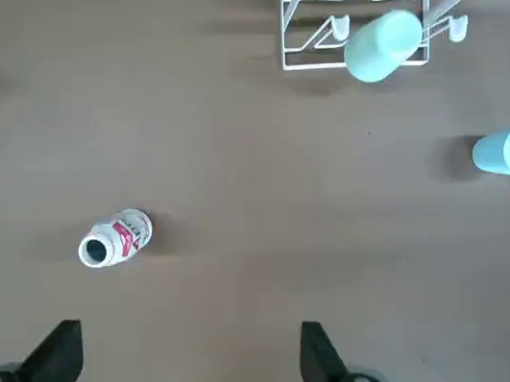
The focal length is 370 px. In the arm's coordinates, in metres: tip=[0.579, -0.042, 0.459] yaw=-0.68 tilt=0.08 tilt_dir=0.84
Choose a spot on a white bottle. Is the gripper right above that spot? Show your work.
White bottle: at (117, 238)
Going straight down, the gripper lands at: (212, 222)
Offset right in the picture ≈ -0.114 m
Offset up in the picture ≈ -0.005 m
Picture right, in the arm's axes = (cos(yaw), sin(yaw)) = (cos(-0.68), sin(-0.68)) = (0.778, -0.629)
Picture up, in the arm's axes = (-sin(yaw), cos(yaw)) = (0.629, 0.778)
Move = offset right × picture right + offset up × picture up = -0.114 × (0.778, -0.629) + (-0.005) × (0.629, 0.778) = (-0.092, 0.068) m
Goal = tip + move = (0.579, -0.042) + (-0.092, 0.068) = (0.487, 0.026) m
Length of the move = √((-0.092)² + 0.068²) = 0.114 m
Lined up (within 0.02 m)? 0.114 ≥ 0.02, so no
